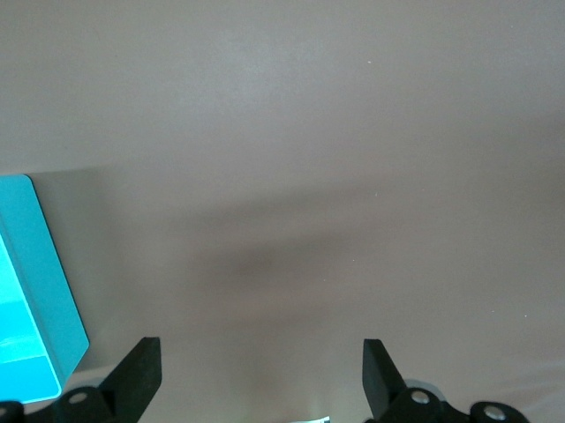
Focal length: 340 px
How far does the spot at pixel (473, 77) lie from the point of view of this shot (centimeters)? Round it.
The camera is 50 cm from the spot at pixel (473, 77).
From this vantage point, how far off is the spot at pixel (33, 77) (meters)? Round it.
The camera is 0.46 m from the spot at pixel (33, 77).
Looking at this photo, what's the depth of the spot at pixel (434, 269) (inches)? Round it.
That's 23 in.
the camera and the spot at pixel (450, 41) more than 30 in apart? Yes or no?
No
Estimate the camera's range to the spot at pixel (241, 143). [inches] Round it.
Around 20 in.
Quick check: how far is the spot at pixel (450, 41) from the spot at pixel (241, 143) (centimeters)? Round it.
About 33 cm apart.
